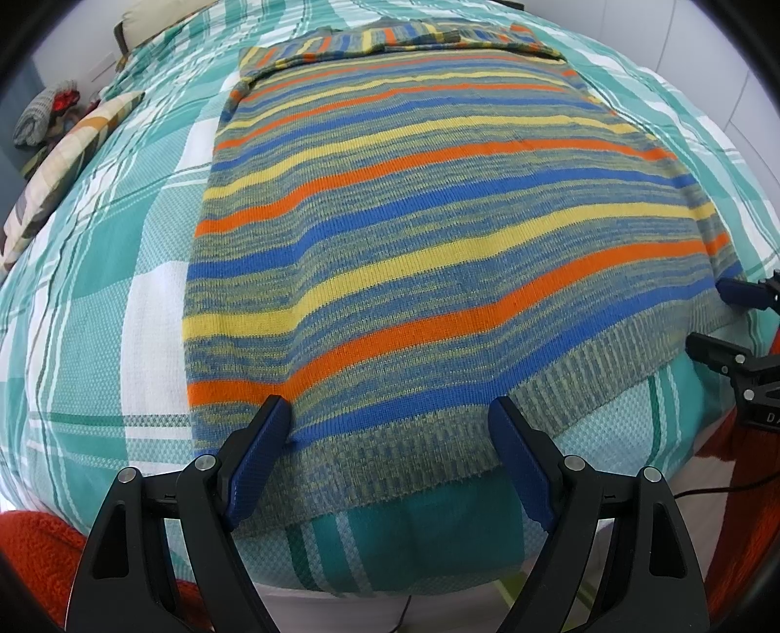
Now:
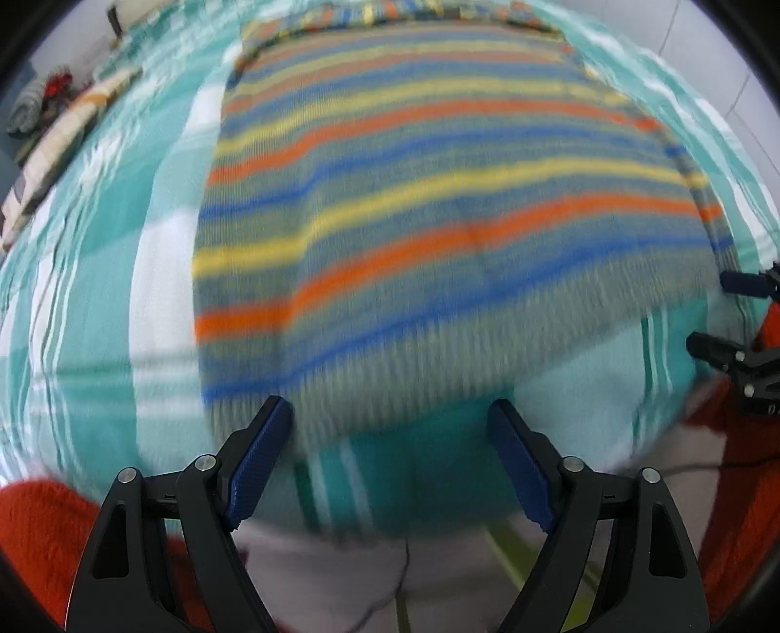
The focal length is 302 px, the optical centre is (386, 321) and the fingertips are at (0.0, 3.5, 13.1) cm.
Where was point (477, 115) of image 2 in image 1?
[481, 156]
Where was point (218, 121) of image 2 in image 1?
[210, 158]
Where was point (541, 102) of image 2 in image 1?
[547, 138]
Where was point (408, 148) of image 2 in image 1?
[406, 196]
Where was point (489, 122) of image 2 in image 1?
[492, 165]
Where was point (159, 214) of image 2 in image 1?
[149, 258]
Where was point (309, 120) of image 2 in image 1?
[302, 162]
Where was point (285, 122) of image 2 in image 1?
[278, 163]
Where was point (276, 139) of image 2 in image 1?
[267, 182]
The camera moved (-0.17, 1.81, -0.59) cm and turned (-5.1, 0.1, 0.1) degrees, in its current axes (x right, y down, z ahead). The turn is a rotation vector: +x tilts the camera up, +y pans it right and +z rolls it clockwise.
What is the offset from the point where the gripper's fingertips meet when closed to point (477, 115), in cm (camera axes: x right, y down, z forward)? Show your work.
In image 1: (481, 156)
Lens distortion: too large to triangulate
Estimated depth: about 14.8 cm
Right of the camera: about 5.7 cm
Down from the camera: about -12.8 cm
From the fingertips = (right, down, depth) - fingertips = (5.7, -12.8, 14.8) - (0.0, 3.5, 13.1) = (5.7, -16.3, 1.7) cm
Between the fingers? no
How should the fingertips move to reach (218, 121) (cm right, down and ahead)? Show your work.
In image 1: (210, 158)
Lens distortion: too large to triangulate
Estimated depth: about 16.9 cm
Right of the camera: about -13.0 cm
Down from the camera: about -15.6 cm
From the fingertips = (right, down, depth) - fingertips = (-13.0, -15.6, 16.9) - (0.0, 3.5, 13.1) = (-13.0, -19.1, 3.8) cm
Between the fingers? no
